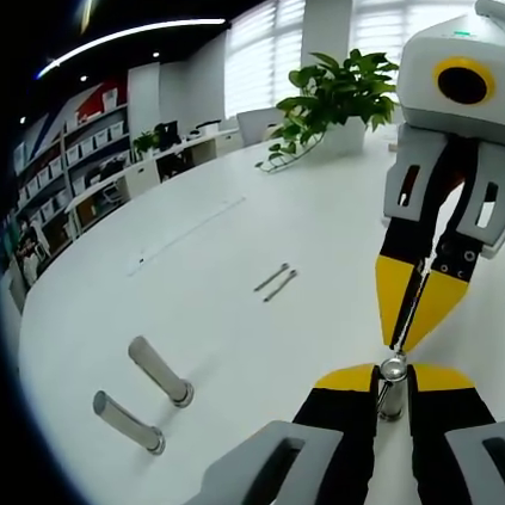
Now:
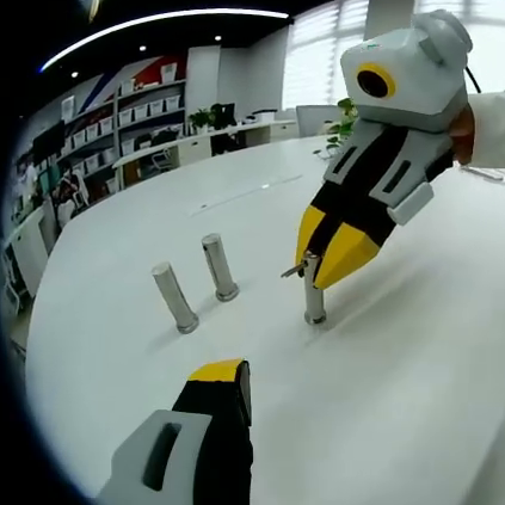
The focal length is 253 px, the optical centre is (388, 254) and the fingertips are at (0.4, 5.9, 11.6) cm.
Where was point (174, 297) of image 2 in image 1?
[127, 425]
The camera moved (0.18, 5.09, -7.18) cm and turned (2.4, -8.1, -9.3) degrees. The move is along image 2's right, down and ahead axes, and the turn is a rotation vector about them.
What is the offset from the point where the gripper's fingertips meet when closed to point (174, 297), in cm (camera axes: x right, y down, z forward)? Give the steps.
In image 1: (127, 425)
Lens distortion: too large to triangulate
Depth ≈ 15.2 cm
Right of the camera ≈ -17.8 cm
Down from the camera ≈ 3.6 cm
Offset = (right, down, depth) − fingertips = (-17.8, 3.6, 15.2) − (0.4, 5.9, 11.6) = (-18.2, -2.3, 3.6) cm
If I closed now, would that point be between the fingertips? no
